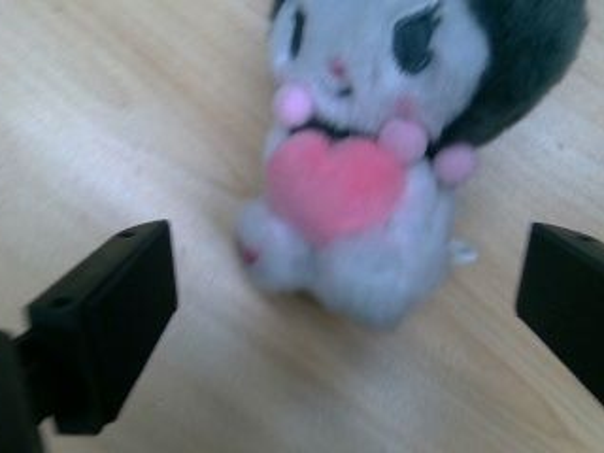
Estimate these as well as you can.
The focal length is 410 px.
**How far away from the viewer does pixel (563, 316) sit?**
It's roughly 8.0cm from the lens.

**What is the distance between the camera and pixel (202, 378)?**
Maybe 14.6cm.

**Please estimate how far pixel (97, 112) lies from pixel (2, 233).**
About 5.3cm apart.

**Find the depth of pixel (318, 21).**
That's 9.1cm.

